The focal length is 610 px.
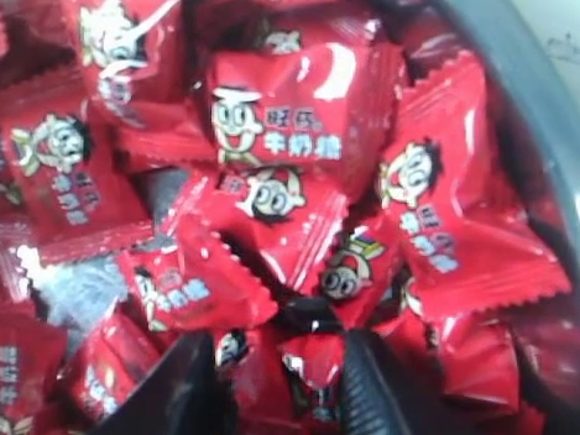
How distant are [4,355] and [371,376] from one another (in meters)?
0.084

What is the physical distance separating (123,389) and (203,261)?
3.3cm

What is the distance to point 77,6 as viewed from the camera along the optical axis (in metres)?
0.116

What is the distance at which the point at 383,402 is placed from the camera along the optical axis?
3.52 inches

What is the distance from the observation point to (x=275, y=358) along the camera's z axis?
0.116 m

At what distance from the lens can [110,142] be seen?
137 mm

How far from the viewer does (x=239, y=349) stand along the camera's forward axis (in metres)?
0.116

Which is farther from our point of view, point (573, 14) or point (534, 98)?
point (573, 14)

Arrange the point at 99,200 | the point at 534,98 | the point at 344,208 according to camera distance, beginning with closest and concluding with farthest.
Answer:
the point at 534,98 < the point at 344,208 < the point at 99,200

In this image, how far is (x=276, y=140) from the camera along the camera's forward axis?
0.113 m

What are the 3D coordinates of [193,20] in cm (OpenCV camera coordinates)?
(-1.8, -3.7, 11.5)

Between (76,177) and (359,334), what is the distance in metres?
0.071

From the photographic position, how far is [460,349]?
0.117 m

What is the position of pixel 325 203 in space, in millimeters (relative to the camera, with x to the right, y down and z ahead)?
(7, -3, 120)

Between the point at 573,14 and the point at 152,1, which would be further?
the point at 573,14

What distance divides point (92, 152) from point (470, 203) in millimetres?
81

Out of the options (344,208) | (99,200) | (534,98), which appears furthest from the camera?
(99,200)

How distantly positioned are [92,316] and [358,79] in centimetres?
8.8

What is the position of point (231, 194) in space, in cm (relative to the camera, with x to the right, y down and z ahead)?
(-1.2, -0.5, 12.5)

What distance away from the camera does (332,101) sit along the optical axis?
0.365 ft

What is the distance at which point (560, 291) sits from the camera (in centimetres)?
10.2

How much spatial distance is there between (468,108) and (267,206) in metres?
0.043

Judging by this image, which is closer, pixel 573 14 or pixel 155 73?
pixel 155 73
